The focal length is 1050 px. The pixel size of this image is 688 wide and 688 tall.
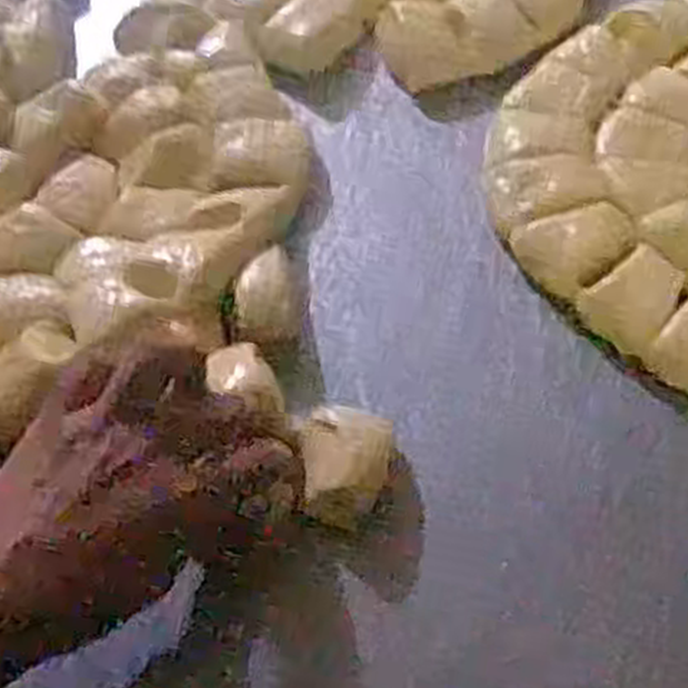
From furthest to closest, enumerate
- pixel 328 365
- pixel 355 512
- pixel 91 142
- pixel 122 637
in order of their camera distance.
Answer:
pixel 91 142, pixel 328 365, pixel 355 512, pixel 122 637

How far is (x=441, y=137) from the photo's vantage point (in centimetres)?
56.4

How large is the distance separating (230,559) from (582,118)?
0.962 ft

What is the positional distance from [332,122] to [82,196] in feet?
0.447

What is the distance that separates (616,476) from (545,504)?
0.035 meters

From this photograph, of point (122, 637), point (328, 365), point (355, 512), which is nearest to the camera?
point (122, 637)

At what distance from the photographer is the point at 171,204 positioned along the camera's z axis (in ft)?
1.677

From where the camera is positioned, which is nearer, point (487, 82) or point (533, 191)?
point (533, 191)

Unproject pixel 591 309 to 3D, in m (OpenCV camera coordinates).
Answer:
(0.116, -0.016, 0.488)

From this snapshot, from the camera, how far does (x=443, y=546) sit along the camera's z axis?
1.456 feet

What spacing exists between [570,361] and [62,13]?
34.5 centimetres

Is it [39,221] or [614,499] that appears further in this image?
[39,221]

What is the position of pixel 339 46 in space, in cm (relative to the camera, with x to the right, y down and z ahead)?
(-0.1, -16.2, 59.4)

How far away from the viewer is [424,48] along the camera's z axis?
1.908 ft

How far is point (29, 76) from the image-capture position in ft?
1.899

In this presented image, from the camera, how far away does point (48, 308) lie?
1.592ft

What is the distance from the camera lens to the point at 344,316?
507 mm

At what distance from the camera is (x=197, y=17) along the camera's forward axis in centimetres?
59.0

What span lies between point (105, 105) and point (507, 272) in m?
0.220

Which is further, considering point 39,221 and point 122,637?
point 39,221

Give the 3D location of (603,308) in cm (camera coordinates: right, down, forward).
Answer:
(12.2, -1.7, 48.6)

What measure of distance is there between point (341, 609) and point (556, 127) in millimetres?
272

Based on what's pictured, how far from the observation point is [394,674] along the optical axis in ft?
1.383
